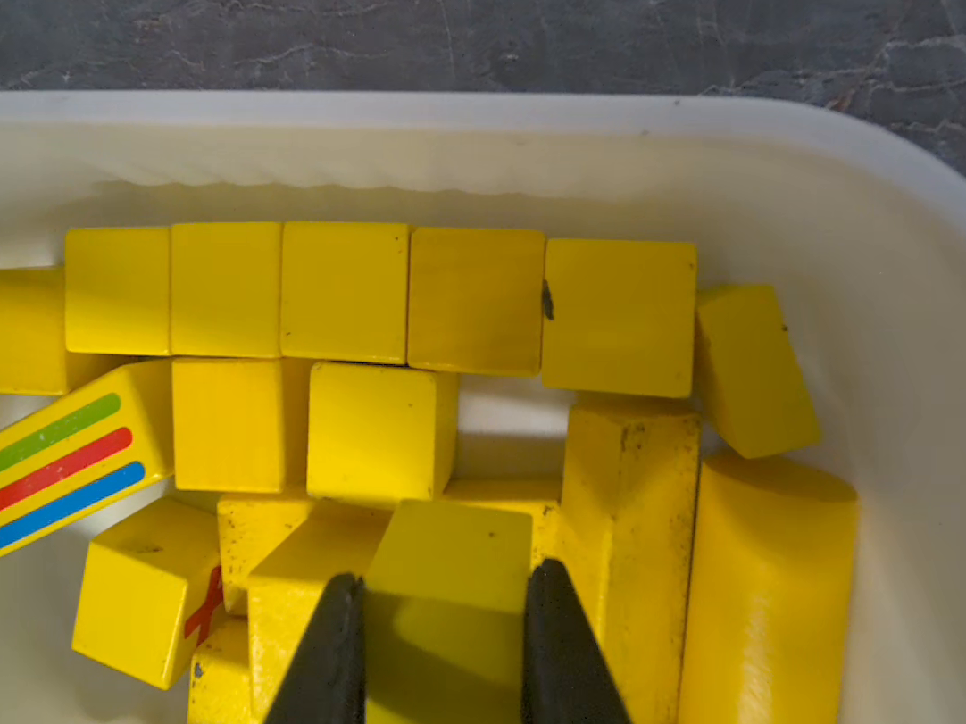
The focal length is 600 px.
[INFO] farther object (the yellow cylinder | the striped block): striped block
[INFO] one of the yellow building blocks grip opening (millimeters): 30
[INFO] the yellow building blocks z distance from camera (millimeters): 141
